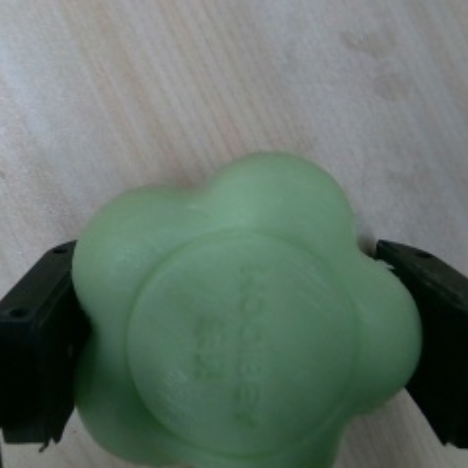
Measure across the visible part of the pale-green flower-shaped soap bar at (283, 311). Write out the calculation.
Real size ≈ 5.4 cm
Edge pixels: (86, 311), (416, 311)
Apparent size = 416 − 86 = 330 px
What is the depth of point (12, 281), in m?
0.106
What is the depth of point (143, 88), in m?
0.100
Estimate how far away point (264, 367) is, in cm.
6.3
